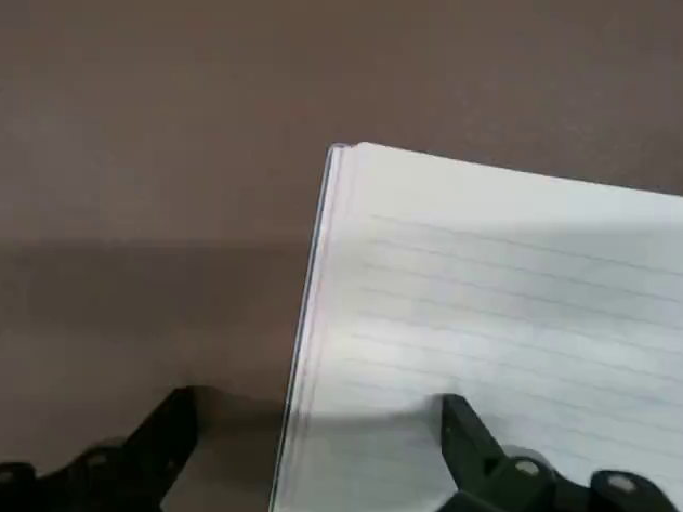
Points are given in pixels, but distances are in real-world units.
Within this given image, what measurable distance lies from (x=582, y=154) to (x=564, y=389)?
0.252 ft

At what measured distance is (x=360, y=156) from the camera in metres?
0.14

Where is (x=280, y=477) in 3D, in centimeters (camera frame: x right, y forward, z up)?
(-2.1, 14.3, -7.6)

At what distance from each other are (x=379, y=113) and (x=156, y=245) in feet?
0.28

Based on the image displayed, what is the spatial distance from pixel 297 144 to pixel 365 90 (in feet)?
0.09

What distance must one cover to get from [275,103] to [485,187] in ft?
0.24

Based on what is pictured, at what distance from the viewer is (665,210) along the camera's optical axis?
5.15 inches

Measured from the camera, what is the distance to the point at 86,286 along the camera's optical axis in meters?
0.14

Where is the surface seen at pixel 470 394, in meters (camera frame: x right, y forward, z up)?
(0.042, 0.137, -0.046)

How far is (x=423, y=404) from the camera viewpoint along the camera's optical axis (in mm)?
138

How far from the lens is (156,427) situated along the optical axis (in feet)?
0.37

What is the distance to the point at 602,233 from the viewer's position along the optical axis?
0.433 ft

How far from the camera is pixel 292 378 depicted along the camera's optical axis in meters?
0.14

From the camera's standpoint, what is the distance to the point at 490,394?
0.14 m

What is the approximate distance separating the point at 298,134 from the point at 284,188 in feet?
0.06

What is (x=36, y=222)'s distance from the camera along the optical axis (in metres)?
0.14

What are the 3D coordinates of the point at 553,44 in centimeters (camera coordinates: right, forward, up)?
(6.8, 13.4, 6.8)

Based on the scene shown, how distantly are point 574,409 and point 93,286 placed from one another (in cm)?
16.7
